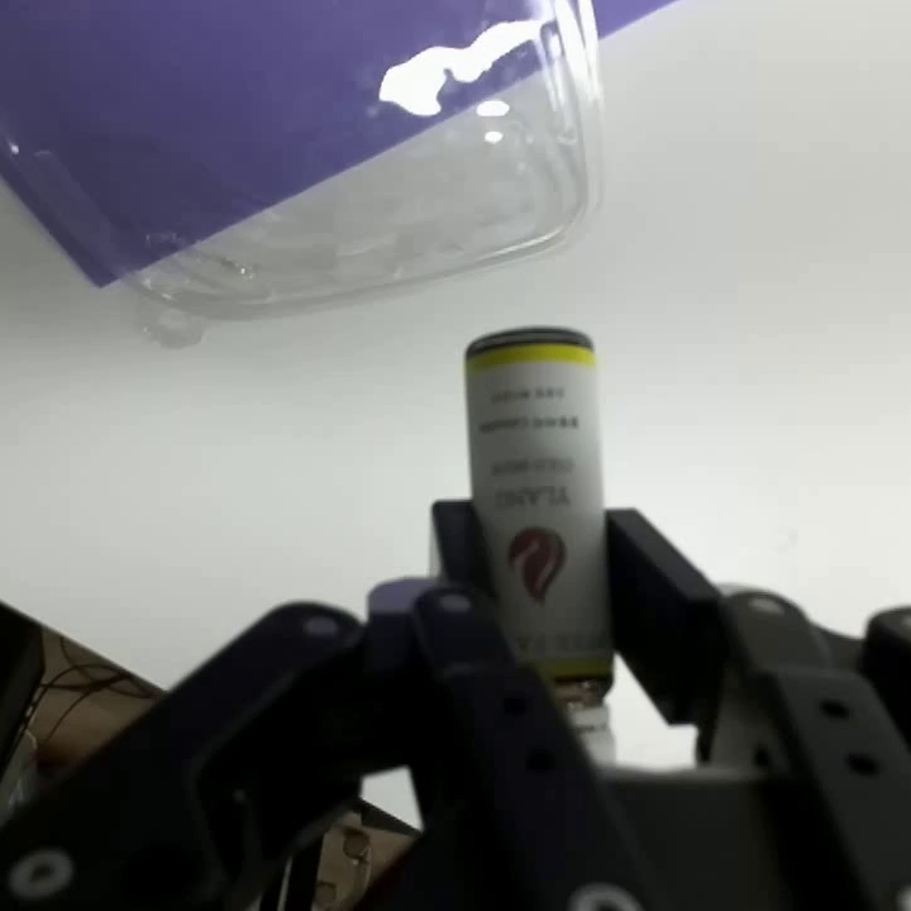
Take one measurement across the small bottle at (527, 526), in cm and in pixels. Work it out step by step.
True span: about 2.0 cm
Opposite edges: (483, 529), (604, 522)
Apparent span = sqrt((604 - 483)^2 + (529 - 522)^2) = 121 px
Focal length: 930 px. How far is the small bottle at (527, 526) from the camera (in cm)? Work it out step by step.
Distance = focal length * true span / apparent span = 930 * 2.0 / 121 = 15.4 cm
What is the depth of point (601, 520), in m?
0.158
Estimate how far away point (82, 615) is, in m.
0.516
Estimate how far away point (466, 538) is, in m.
0.152
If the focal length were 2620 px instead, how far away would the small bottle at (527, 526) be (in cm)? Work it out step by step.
Distance = focal length * true span / apparent span = 2620 * 2.0 / 121 = 43.3 cm
